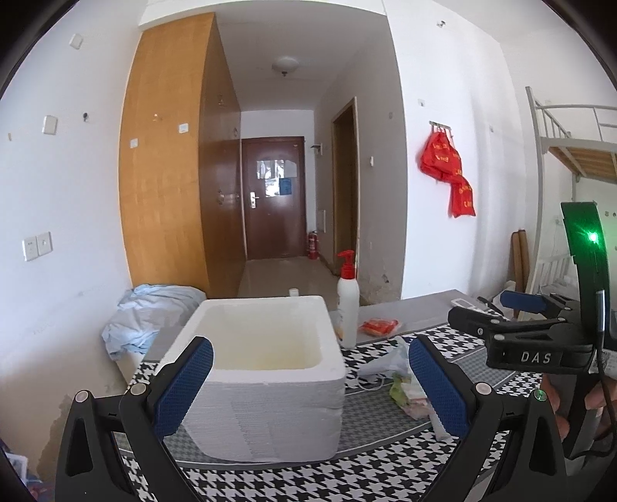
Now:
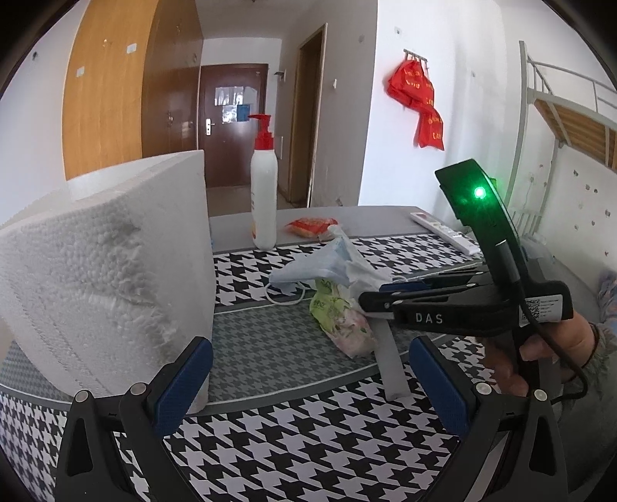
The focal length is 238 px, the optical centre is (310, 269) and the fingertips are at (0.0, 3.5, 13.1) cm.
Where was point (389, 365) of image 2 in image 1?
[437, 421]
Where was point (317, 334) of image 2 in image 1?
[394, 407]
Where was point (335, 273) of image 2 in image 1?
[400, 368]
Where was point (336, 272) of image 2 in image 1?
[401, 367]
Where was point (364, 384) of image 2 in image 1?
[424, 433]
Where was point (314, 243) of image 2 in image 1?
[383, 340]
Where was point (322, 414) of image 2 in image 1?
[401, 451]
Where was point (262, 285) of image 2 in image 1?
[353, 377]
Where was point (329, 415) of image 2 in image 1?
[405, 451]
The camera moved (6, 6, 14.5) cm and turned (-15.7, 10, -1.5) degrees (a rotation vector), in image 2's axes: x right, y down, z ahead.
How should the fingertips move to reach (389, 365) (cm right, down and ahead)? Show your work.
Same point in image 1: (437, 421)
Lens distortion: too large to triangulate
Estimated depth: about 18.8 cm
Right of the camera: about 6.9 cm
Down from the camera: about 8.4 cm
Offset = (right, down, depth) - fingertips = (6.9, 8.4, 18.8) - (0.0, 3.5, 13.1) = (6.9, 4.9, 5.7) cm
Would closing now pinch that exact spot? no
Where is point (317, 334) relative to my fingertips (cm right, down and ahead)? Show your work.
Same point in image 1: (394, 407)
Lens distortion: too large to triangulate
Estimated depth: about 22.6 cm
Right of the camera: about 0.7 cm
Down from the camera: about 6.4 cm
Offset = (right, down, depth) - fingertips = (0.7, 6.4, 22.6) - (0.0, 3.5, 13.1) = (0.7, 2.9, 9.5) cm
Would closing now pinch that exact spot? no
